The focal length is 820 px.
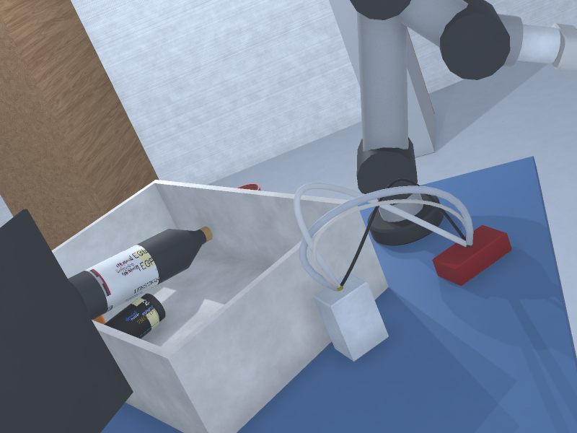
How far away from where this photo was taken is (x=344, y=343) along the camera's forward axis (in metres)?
1.217

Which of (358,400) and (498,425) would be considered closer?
(498,425)

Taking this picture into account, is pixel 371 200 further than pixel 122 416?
No

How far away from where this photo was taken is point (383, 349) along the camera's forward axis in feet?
4.019

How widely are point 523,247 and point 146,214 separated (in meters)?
0.793

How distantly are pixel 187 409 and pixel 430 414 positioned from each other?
340 millimetres

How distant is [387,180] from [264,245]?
0.923 feet

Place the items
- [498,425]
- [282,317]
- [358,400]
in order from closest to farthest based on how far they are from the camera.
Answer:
[498,425] → [358,400] → [282,317]

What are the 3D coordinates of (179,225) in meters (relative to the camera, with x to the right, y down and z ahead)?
(-0.234, 0.019, 1.764)

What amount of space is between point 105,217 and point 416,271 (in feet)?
2.171

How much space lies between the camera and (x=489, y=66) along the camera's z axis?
128.0 cm

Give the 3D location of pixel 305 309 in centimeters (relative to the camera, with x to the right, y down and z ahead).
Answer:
(2.6, 14.1, 125.0)

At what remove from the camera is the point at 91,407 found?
1126 mm

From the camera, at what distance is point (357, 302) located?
1203 mm

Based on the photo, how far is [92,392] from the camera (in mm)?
1130

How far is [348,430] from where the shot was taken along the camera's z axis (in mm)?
1099

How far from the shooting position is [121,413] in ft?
4.390

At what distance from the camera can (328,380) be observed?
47.60 inches

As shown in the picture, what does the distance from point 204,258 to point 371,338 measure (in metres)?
0.585

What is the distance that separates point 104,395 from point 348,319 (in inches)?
14.28

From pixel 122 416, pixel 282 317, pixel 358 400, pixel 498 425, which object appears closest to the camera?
pixel 498 425

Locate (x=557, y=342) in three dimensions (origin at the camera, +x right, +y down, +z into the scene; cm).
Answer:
(36.0, 16.8, 109.6)
